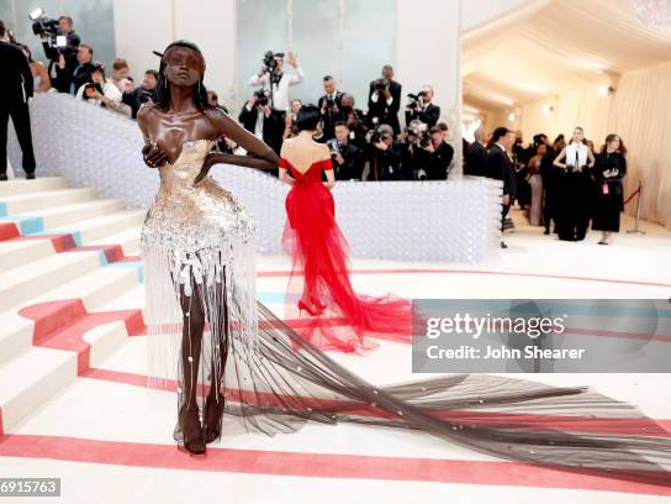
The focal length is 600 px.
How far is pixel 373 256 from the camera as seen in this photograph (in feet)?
23.6

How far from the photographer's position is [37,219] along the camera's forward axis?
5041mm

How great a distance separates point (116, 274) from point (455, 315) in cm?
271

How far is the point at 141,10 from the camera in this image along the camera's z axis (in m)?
9.81

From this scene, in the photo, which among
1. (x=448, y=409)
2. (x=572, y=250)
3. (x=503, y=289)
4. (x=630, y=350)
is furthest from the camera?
(x=572, y=250)

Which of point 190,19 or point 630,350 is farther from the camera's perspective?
point 190,19

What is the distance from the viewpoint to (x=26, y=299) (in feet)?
12.5

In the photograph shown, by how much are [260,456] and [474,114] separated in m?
28.4

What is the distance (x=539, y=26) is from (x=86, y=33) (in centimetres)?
817

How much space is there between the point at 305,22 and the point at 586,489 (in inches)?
355

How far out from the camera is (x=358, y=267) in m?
6.64

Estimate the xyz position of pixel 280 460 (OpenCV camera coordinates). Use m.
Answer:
(-0.23, 0.87, 2.51)

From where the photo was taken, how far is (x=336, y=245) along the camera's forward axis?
4243 millimetres

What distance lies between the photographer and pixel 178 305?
271 centimetres

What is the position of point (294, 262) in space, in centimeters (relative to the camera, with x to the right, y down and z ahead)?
(-30, 8, 431)

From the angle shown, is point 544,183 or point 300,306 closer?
point 300,306

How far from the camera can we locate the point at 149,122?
2496 millimetres

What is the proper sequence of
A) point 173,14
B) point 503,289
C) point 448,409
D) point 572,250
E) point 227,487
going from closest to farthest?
point 227,487 < point 448,409 < point 503,289 < point 572,250 < point 173,14

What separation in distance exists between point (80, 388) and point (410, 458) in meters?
1.84

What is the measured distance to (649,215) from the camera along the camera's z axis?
37.7 ft

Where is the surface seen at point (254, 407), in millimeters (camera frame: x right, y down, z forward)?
(-385, 738, 2850)

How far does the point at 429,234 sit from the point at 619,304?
8.16ft

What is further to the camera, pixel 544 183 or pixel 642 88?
pixel 642 88
